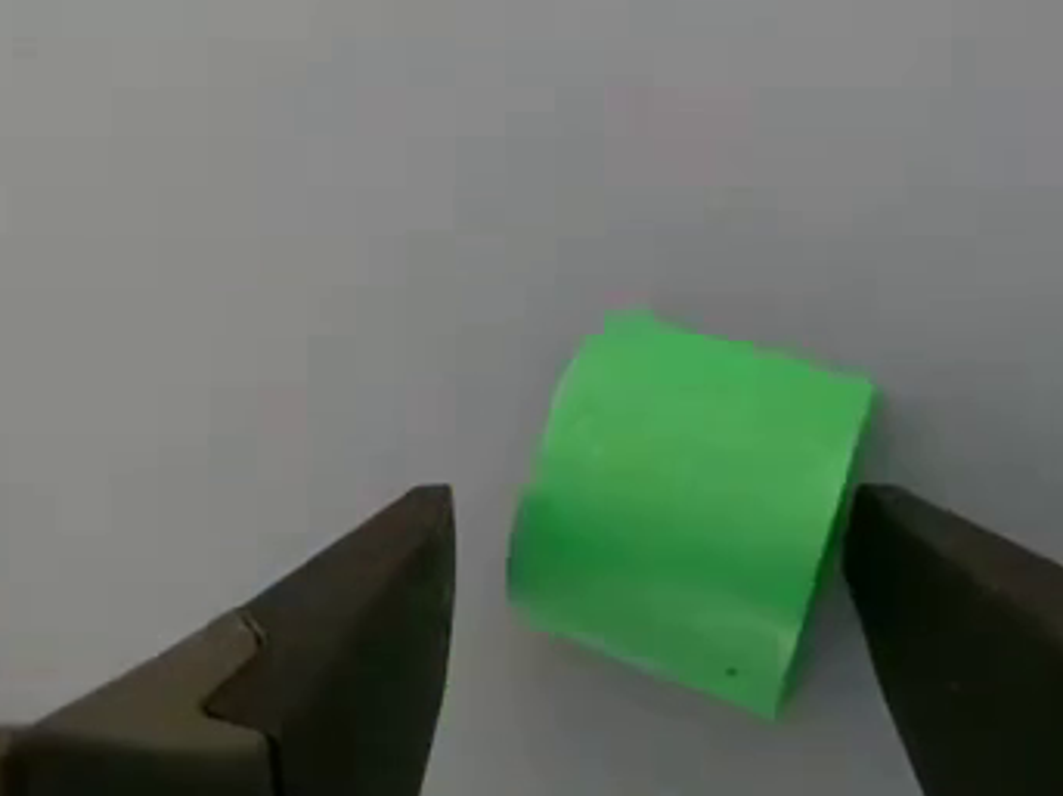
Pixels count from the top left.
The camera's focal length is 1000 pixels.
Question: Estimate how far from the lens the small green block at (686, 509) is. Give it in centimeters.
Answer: 9.6

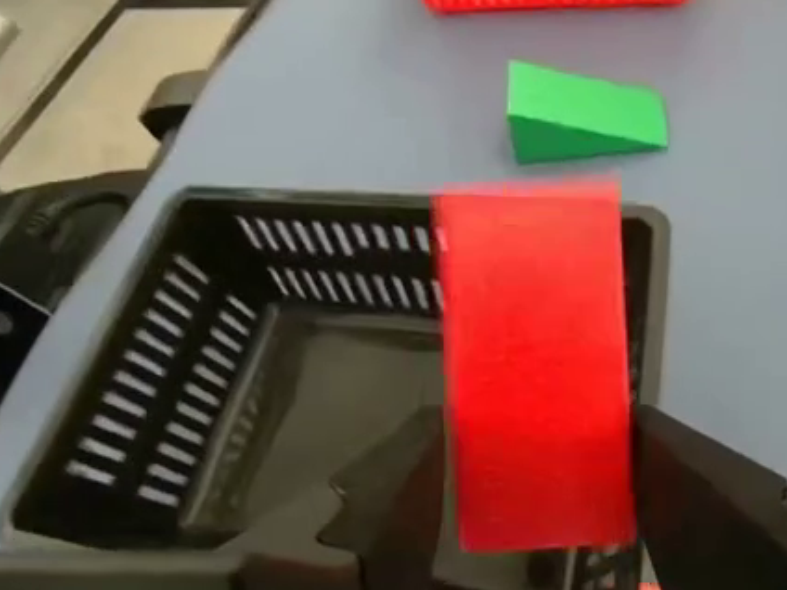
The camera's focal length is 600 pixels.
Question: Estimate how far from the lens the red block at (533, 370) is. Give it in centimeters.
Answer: 10.0

